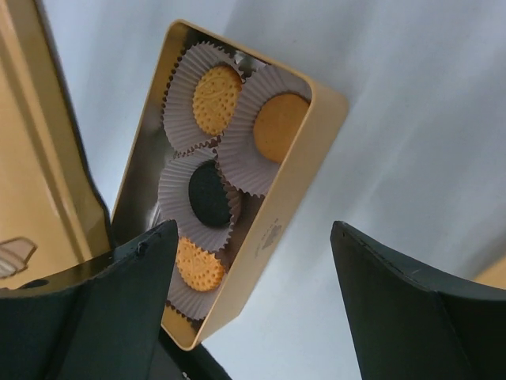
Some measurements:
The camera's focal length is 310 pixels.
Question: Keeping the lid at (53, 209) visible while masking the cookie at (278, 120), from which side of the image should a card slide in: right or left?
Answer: right

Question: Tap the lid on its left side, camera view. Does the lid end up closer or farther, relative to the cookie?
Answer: closer

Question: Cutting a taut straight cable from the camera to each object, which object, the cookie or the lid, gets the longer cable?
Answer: the cookie

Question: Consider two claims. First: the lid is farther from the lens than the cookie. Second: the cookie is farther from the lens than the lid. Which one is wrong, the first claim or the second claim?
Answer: the first claim

